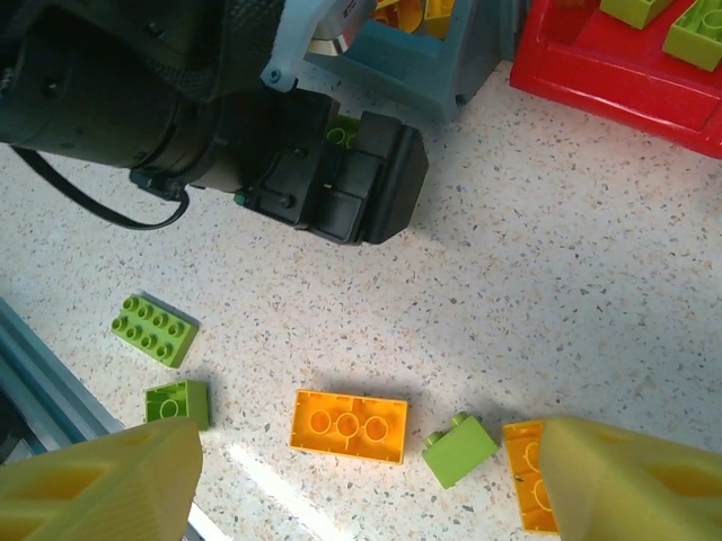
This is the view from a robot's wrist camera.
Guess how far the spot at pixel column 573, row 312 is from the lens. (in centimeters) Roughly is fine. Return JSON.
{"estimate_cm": 24}
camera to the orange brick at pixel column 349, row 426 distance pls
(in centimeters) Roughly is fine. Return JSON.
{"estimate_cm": 24}
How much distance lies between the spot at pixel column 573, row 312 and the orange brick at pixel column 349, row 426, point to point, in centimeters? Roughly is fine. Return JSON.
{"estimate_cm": 14}
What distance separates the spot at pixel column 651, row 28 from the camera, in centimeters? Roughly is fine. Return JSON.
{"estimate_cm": 27}
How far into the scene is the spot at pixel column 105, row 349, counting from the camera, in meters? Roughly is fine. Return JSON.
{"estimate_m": 0.33}
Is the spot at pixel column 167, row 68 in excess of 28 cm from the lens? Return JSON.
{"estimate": false}
